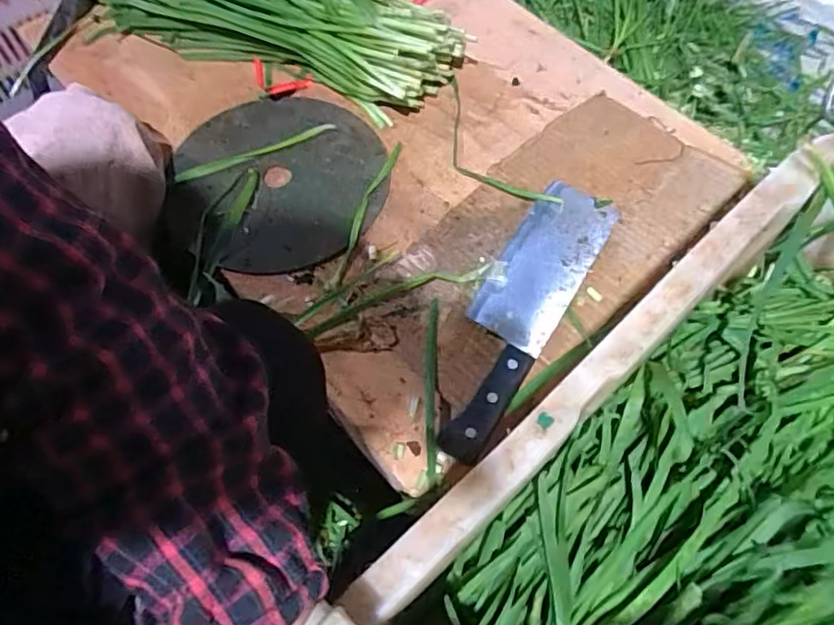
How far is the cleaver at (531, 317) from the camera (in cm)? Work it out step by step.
Edges: (589, 195), (440, 451)
Actual size ≈ 24.3 cm
Apparent size = sqrt((589 - 440)^2 + (451 - 195)^2) = 296 px
Focal length ≈ 610 px
Depth = focal length * actual size / apparent size = 610 * 24.3 / 296 = 50.1 cm
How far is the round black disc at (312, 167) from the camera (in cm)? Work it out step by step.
Edges: (173, 160), (385, 160)
Actual size ≈ 20.2 cm
Apparent size = 385 - 173 = 212 px
Depth = focal length * actual size / apparent size = 610 * 20.2 / 212 = 58.1 cm
